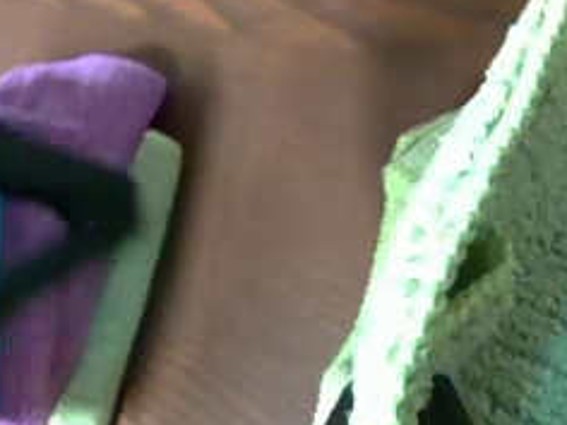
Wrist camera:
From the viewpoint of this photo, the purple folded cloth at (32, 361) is 29.7 centimeters away.
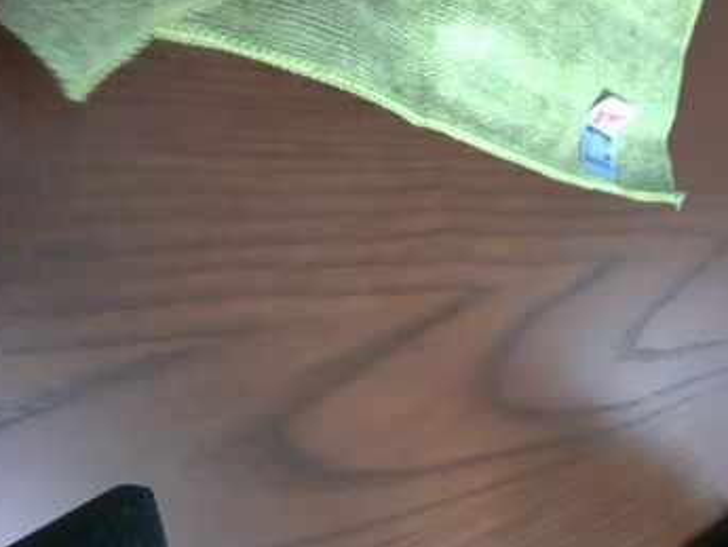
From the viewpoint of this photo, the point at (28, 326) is 18.9 centimeters away.
